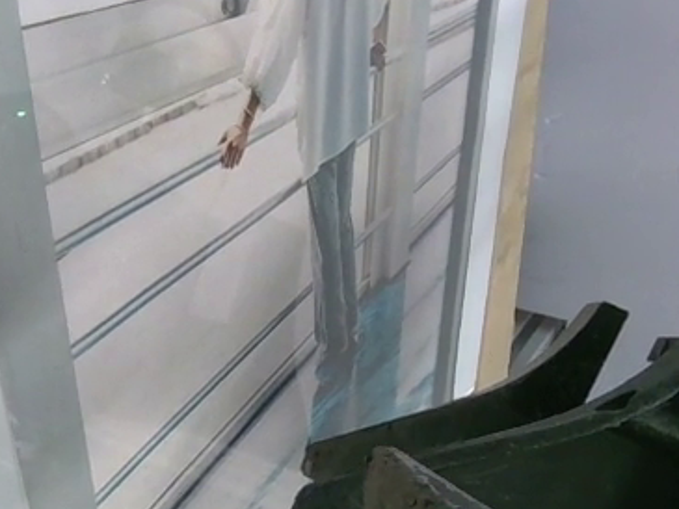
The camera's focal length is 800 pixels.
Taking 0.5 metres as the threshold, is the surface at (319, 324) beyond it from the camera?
No.

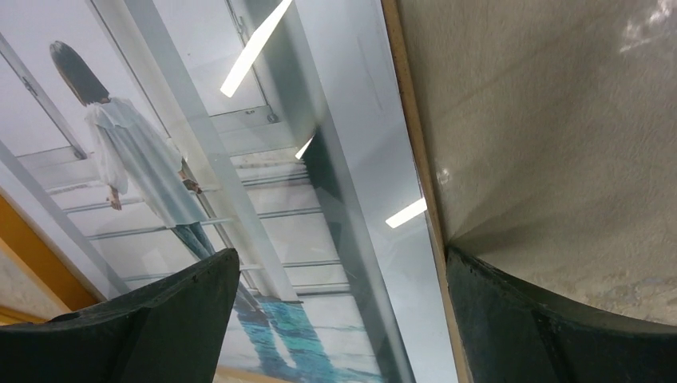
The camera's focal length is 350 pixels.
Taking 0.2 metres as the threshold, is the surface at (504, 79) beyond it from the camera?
No.

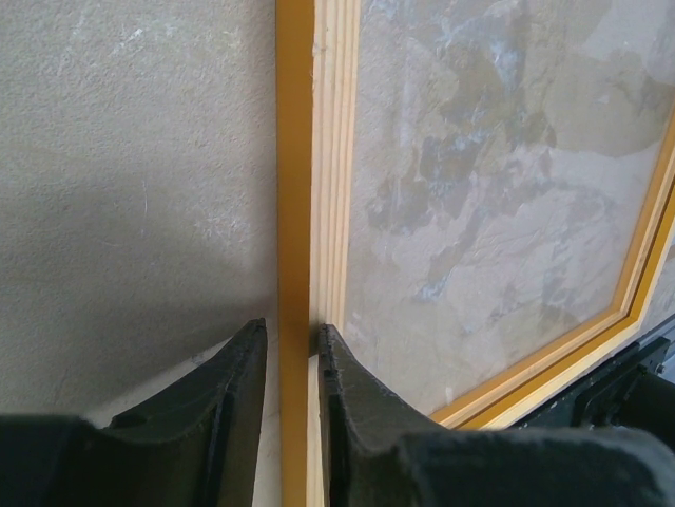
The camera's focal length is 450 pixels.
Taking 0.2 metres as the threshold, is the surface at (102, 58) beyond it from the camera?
No.

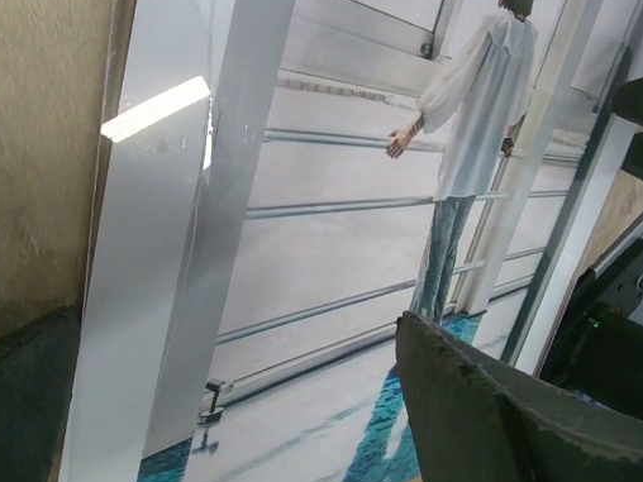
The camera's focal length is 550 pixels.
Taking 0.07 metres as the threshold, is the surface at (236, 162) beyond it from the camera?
Yes.

